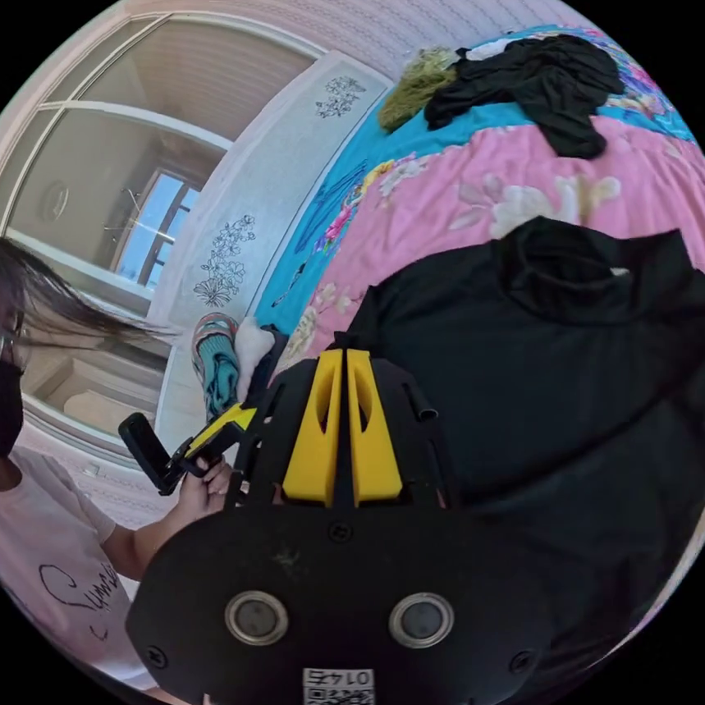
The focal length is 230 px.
true distance the surface at (x=290, y=162) to the surface at (x=271, y=450): 1214 millimeters
farther one between the surface at (x=271, y=450) and the surface at (x=438, y=370): The surface at (x=438, y=370)
camera range to the surface at (x=187, y=331): 879 millimeters
farther one between the surface at (x=417, y=293) and the surface at (x=397, y=222): The surface at (x=397, y=222)
estimated depth of the surface at (x=290, y=162): 831 millimeters
the surface at (x=277, y=320) distance to camera: 744 millimeters
